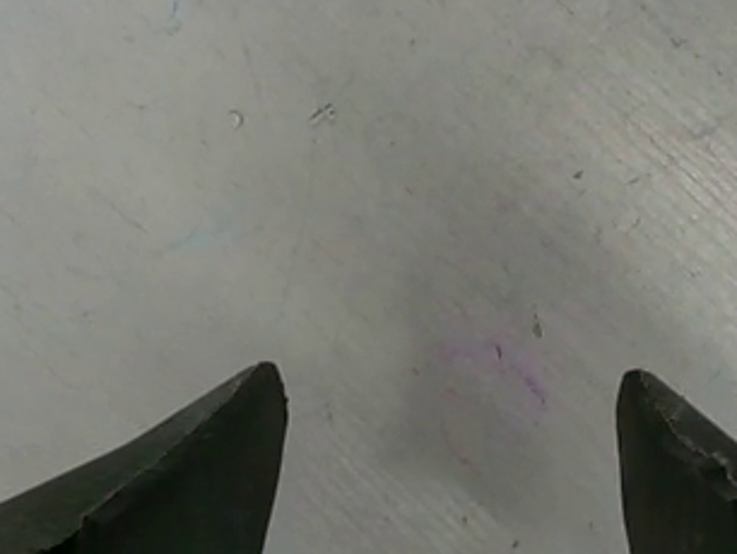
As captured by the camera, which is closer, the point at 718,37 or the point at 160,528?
the point at 160,528

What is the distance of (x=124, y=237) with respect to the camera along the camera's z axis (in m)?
0.225

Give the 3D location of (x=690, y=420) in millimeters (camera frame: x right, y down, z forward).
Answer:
(41, 18, 117)

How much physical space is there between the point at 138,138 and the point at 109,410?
6.3 cm

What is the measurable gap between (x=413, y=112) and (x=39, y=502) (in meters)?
0.132

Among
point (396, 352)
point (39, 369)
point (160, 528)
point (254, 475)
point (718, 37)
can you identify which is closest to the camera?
point (160, 528)

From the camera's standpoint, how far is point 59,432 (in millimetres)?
231

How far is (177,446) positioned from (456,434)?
0.108 metres

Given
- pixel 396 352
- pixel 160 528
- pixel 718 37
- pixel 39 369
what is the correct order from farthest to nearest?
pixel 39 369 → pixel 396 352 → pixel 718 37 → pixel 160 528

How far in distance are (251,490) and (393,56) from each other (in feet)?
0.355

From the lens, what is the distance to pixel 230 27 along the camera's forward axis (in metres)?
0.216

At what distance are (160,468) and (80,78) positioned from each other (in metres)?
0.144

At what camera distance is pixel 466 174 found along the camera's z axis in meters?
0.205

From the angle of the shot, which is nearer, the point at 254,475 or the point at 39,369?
the point at 254,475

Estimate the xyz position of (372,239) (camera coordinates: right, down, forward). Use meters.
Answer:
(0.001, -0.008, 0.211)

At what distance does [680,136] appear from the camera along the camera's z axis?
7.65 inches

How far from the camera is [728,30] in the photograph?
0.626 feet

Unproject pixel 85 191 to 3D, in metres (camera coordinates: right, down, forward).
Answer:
(-0.064, -0.020, 0.226)

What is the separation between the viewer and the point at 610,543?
0.203 metres

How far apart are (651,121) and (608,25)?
2.2cm

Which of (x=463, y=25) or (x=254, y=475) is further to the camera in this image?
(x=463, y=25)

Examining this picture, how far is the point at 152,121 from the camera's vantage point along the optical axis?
0.221 m

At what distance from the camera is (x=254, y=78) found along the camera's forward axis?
215 millimetres
